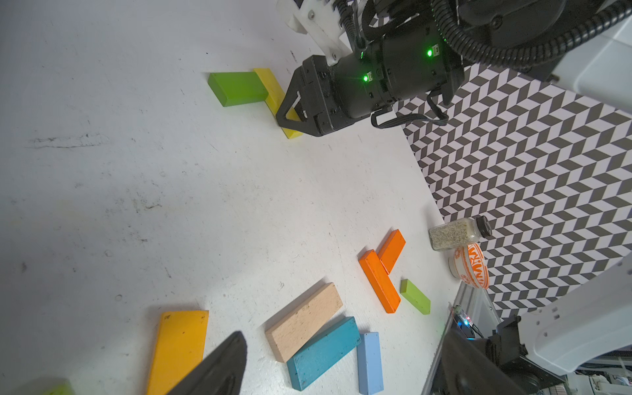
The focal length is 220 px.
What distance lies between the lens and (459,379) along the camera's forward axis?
76 millimetres

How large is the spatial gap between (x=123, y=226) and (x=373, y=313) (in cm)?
29.2

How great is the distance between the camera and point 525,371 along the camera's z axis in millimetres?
303

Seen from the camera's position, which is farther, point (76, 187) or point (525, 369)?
point (525, 369)

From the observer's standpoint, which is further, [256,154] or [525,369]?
[525,369]

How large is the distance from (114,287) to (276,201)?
0.494 ft

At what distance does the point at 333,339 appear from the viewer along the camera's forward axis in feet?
0.806

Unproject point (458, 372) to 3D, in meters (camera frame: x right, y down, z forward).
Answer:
(0.044, 0.054, 0.077)

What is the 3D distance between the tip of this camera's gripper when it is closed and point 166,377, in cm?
13.4

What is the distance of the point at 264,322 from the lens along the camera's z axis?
21.3 centimetres

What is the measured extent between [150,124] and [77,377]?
0.177 m

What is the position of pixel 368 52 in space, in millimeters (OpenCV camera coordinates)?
(33, -135, 203)

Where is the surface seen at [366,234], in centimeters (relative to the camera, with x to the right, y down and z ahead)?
(5.6, 3.9, 36.0)

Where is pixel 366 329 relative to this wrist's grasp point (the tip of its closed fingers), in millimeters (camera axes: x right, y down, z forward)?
(46, 102, 204)

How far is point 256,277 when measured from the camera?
0.722ft

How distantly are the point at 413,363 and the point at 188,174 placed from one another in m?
0.385

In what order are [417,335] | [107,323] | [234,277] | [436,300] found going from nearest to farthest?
[107,323], [234,277], [417,335], [436,300]

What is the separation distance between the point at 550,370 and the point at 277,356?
1.139 ft

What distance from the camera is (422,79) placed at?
19.4cm

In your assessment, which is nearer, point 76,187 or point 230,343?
point 230,343

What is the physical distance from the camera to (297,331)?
0.720ft

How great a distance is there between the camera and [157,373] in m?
0.144

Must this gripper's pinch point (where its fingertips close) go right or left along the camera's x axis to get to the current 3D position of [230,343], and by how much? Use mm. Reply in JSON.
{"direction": "left", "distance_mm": 38}

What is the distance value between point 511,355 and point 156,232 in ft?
1.471

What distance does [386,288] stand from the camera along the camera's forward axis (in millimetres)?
331

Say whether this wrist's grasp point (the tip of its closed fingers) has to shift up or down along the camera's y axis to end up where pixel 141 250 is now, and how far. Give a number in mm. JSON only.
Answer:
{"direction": "up", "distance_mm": 21}

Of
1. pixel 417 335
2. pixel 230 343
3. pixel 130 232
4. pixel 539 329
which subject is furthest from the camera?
pixel 417 335
